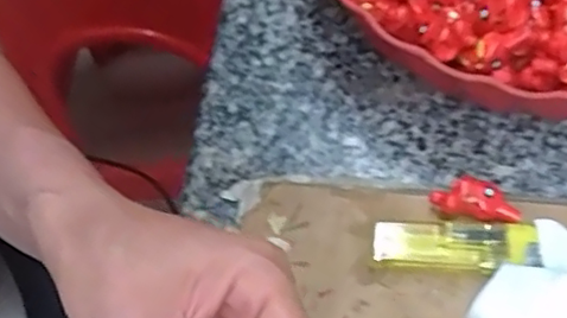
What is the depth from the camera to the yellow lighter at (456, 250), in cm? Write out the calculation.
Edges: (372, 247), (539, 247)
Actual size across the view ≈ 7.2 cm
Apparent size = 539 − 372 = 167 px
Focal length ≈ 670 px
Distance = focal length × actual size ÷ apparent size = 670 × 7.2 ÷ 167 = 28.9 cm
